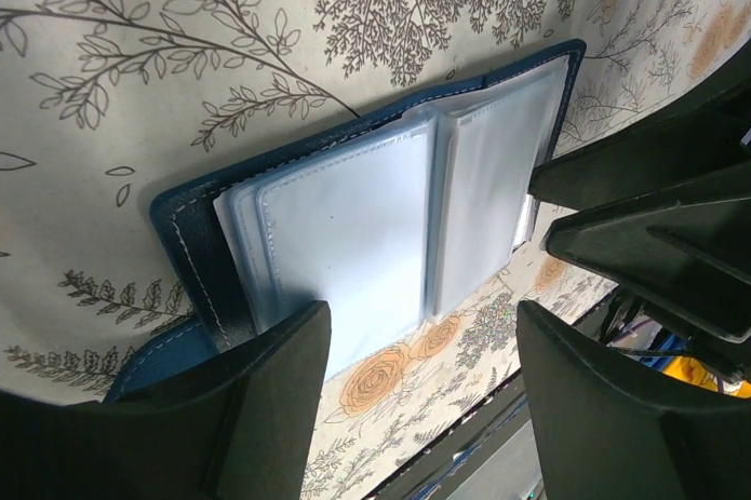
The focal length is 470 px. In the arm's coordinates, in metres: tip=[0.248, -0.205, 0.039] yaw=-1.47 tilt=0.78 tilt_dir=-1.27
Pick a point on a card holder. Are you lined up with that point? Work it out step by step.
Card holder: pixel (198, 238)
Going straight down, the gripper lands at: (385, 272)
Error right in the image ≈ -0.050 m
Error up in the image ≈ 0.043 m
Image right, in the arm's axes = (cos(yaw), sin(yaw)) = (cos(-1.47), sin(-1.47)) = (0.101, -0.995)
Image up, in the arm's axes = (-sin(yaw), cos(yaw)) = (0.995, 0.101)
Move = error right × image right + error up × image up = -0.050 × (0.101, -0.995) + 0.043 × (0.995, 0.101) = (0.038, 0.054) m
Goal = tip + move = (0.248, -0.205) + (0.038, 0.054) = (0.286, -0.151) m
Length of the move = √(0.038² + 0.054²) = 0.066 m
Lined up (within 0.02 m)? 0.066 ≥ 0.02, so no
